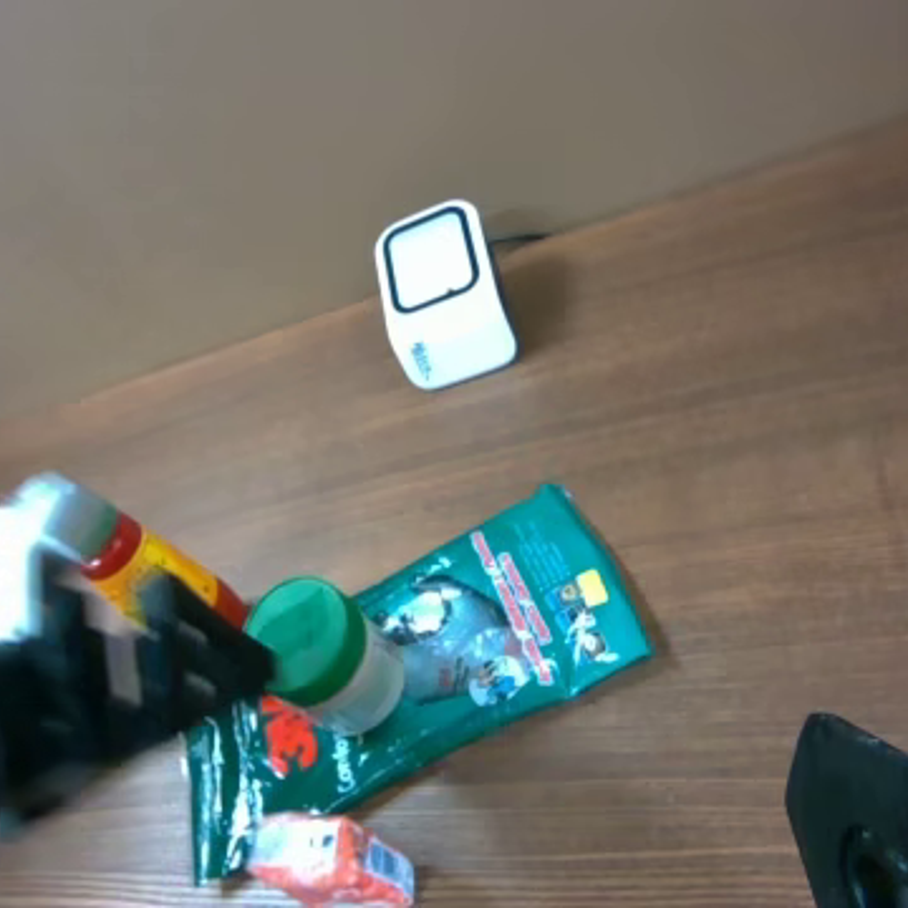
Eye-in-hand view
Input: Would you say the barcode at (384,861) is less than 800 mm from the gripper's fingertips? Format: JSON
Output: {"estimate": true}
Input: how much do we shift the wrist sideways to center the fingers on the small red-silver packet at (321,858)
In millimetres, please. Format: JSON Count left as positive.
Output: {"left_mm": 35}
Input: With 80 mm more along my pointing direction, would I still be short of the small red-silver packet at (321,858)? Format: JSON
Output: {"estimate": true}
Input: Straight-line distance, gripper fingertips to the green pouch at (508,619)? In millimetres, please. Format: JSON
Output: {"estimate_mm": 385}
